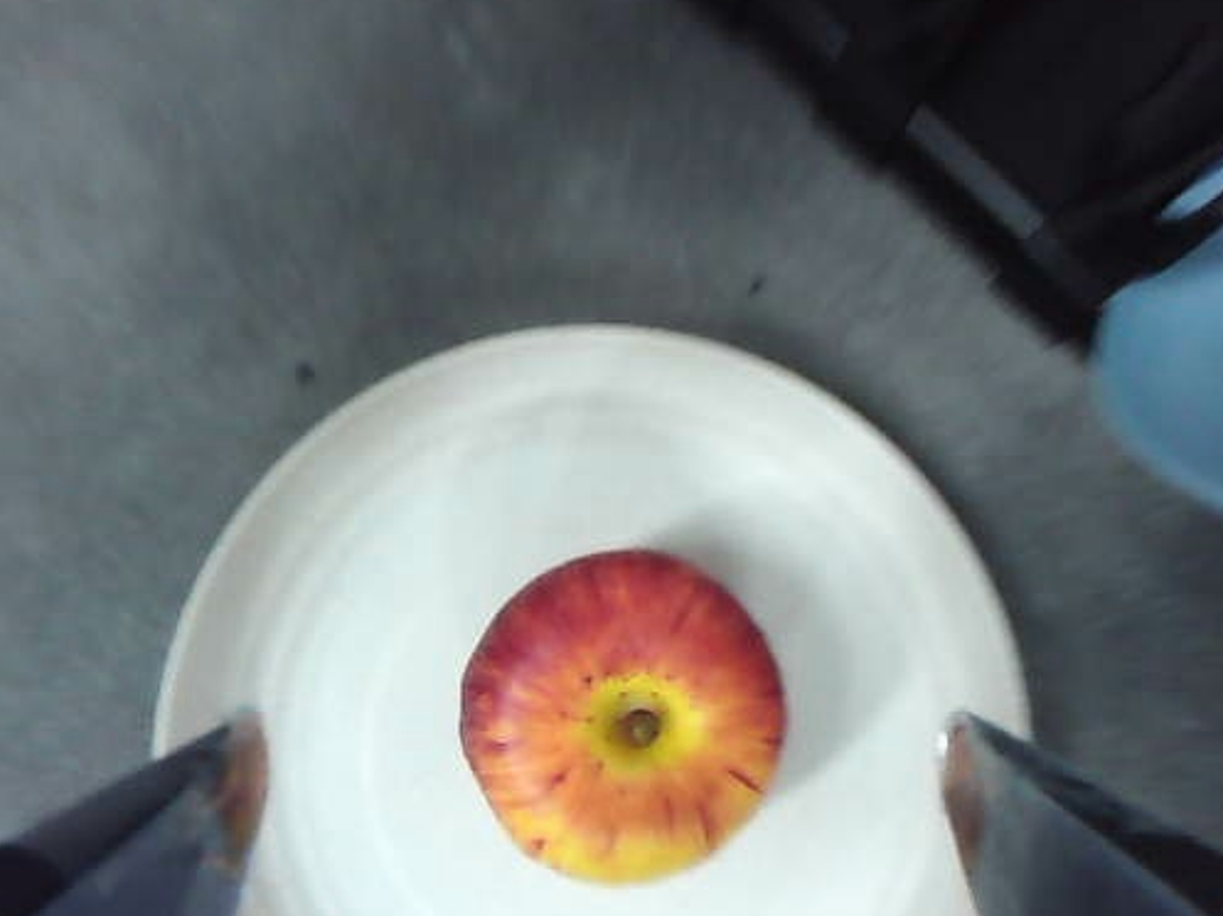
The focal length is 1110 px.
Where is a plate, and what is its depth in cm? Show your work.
Pixel: (372, 572)
Endpoints: (156, 725), (1024, 725)
Apparent span = 1024 - 156 = 868 px
Real span ≈ 19.9 cm
Distance = focal length × real span / apparent span = 1110 × 19.9 / 868 = 25.4 cm
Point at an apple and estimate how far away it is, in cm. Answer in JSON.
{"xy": [621, 715], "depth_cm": 21.4}
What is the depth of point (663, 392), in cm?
27.1
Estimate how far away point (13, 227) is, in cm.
30.5
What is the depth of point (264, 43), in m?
0.30
